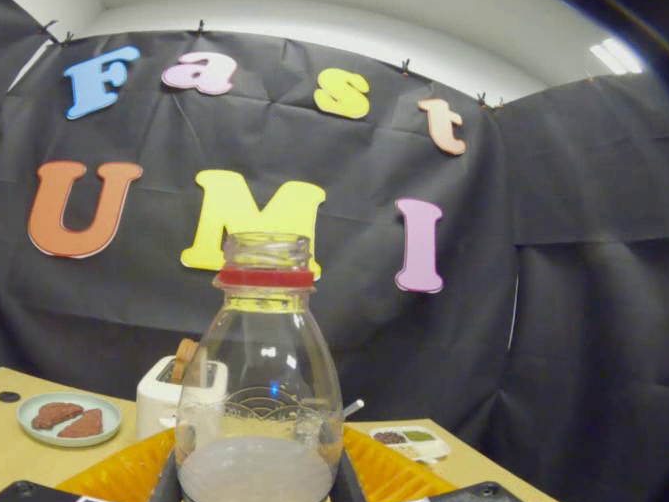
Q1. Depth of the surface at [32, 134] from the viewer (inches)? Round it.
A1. 25 in

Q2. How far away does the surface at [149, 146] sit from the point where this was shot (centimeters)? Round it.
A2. 76 cm

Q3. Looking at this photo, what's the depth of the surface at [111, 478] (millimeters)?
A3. 60 mm

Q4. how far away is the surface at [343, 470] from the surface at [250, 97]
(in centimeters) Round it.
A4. 105 cm

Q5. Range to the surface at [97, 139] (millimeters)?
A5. 711 mm

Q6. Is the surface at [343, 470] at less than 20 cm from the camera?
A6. yep

